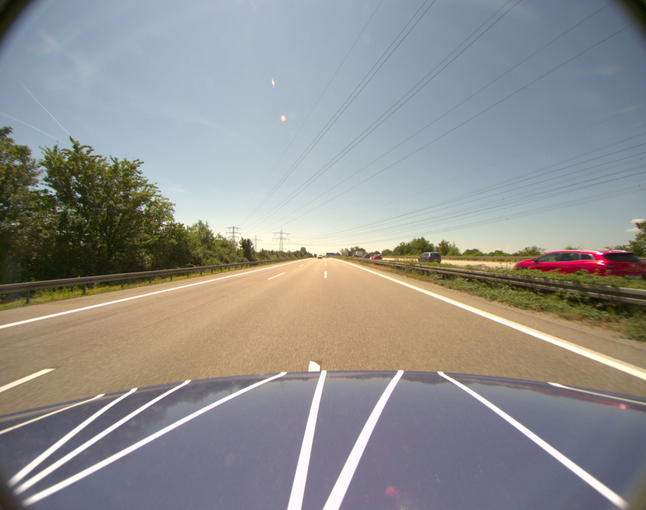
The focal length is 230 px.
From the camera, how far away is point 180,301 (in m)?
8.90

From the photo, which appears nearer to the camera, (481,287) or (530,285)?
(530,285)

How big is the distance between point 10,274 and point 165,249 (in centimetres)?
1116

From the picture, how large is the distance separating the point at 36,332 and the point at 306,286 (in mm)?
8912

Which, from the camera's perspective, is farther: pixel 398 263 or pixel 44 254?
pixel 398 263

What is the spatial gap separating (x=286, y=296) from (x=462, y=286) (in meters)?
7.56

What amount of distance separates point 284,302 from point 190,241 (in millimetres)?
22660

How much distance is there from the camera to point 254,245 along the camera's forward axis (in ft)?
150

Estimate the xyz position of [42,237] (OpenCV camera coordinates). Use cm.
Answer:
(-1480, -103, 1192)

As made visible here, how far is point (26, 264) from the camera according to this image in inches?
456

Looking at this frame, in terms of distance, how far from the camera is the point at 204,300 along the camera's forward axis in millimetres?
8878

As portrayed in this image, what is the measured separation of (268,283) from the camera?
13589 millimetres

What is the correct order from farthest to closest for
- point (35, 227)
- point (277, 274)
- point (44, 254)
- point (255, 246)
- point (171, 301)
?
point (255, 246) → point (277, 274) → point (44, 254) → point (35, 227) → point (171, 301)

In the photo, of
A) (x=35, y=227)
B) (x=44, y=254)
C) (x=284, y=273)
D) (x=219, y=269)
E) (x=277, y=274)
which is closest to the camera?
(x=35, y=227)

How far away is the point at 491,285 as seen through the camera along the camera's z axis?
8.54 m

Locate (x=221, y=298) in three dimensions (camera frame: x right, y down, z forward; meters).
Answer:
(-4.07, 1.65, 9.02)

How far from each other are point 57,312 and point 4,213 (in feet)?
28.5

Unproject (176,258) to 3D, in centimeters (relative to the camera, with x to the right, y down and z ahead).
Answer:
(-1570, 5, 2417)

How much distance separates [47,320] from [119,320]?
219 cm

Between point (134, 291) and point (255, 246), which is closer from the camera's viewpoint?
point (134, 291)

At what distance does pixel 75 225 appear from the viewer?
1394 cm

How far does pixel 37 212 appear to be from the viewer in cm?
1353

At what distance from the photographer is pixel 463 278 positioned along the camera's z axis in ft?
33.8
